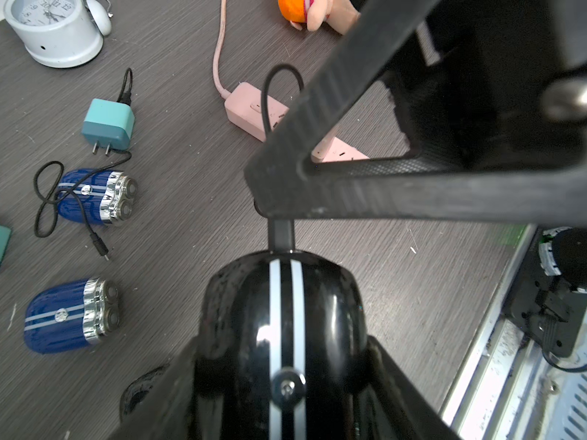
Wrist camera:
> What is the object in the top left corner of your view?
It is a white clock.
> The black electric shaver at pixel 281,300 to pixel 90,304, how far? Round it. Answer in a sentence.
The black electric shaver at pixel 281,300 and pixel 90,304 sit about 23 cm from each other.
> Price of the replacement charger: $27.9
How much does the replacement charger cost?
The replacement charger costs $27.9.
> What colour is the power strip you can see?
The power strip is pink.
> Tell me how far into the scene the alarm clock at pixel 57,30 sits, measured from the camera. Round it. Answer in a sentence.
The distance between the lens and the alarm clock at pixel 57,30 is 27 cm.
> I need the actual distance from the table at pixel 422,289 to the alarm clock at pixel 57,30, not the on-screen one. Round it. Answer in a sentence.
The distance separating the table at pixel 422,289 and the alarm clock at pixel 57,30 is roughly 51 cm.
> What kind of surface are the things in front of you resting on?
They are resting on a grey surface with a wood-grain look.
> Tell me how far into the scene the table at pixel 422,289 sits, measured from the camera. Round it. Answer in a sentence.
The photo places the table at pixel 422,289 at a depth of 29 cm.
